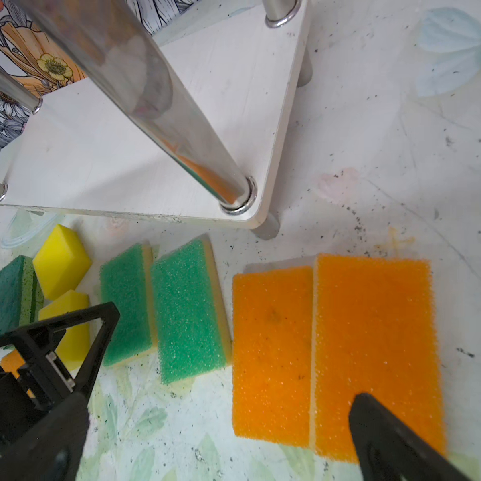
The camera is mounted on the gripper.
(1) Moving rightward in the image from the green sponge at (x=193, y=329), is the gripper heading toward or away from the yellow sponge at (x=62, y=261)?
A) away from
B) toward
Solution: A) away from
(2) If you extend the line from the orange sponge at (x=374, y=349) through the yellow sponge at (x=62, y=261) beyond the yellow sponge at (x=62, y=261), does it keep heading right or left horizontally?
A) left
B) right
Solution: A) left
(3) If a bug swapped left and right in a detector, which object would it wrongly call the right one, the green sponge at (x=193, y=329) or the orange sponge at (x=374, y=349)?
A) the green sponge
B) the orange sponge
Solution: A) the green sponge
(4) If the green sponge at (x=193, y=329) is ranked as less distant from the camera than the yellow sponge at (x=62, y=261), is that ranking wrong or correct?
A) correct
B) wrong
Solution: A) correct
